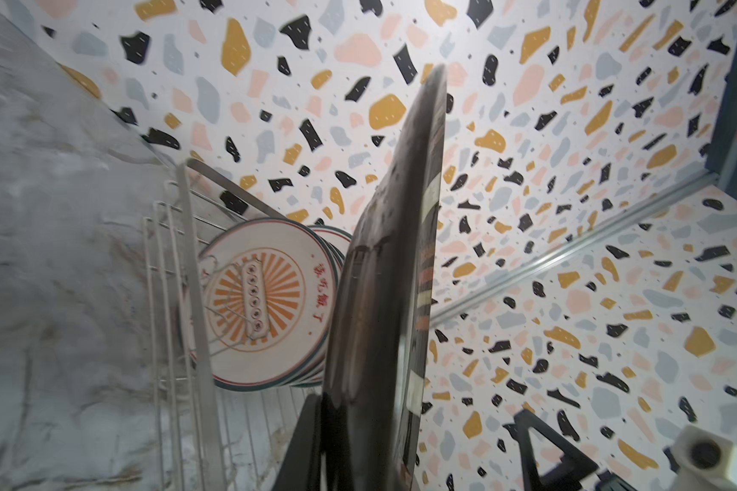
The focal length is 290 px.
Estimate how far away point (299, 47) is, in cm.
42.0
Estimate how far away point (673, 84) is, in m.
0.57
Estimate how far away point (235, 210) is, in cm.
56.8
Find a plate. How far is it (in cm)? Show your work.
Pixel: (267, 265)
Edges: (266, 218), (274, 385)
Apparent span = √((274 - 266)² + (385 - 218)²) = 167 px
True span ≈ 17.6 cm
Distance = focal length × true span / apparent span = 290 × 17.6 / 167 = 30.6 cm
